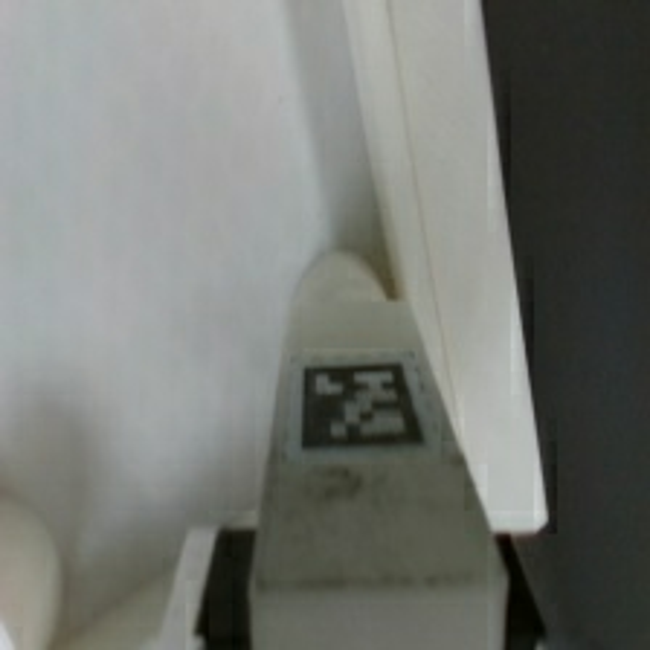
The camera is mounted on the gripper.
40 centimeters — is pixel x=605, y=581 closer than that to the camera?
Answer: yep
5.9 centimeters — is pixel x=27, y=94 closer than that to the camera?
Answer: nope
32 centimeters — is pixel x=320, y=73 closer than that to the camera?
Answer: yep
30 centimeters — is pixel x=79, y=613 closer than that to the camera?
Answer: yep
